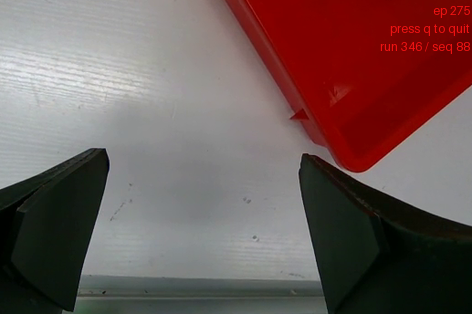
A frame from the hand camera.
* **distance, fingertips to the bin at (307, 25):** 0.27 m
